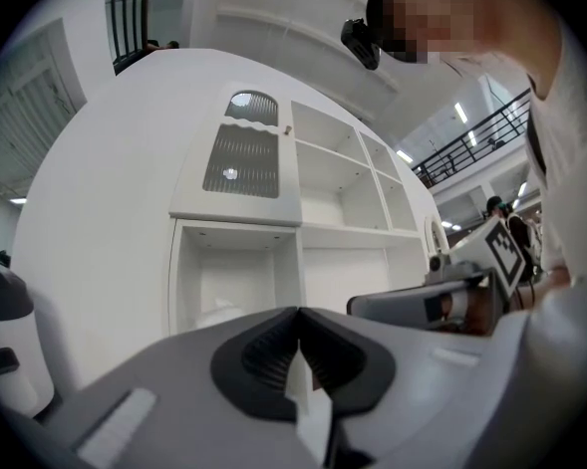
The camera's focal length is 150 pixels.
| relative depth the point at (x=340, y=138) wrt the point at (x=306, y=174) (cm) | 13.6 |
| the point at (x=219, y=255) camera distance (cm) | 50.2 |
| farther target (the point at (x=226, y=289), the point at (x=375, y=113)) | point at (x=375, y=113) |
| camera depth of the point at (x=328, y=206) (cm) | 77.1 |
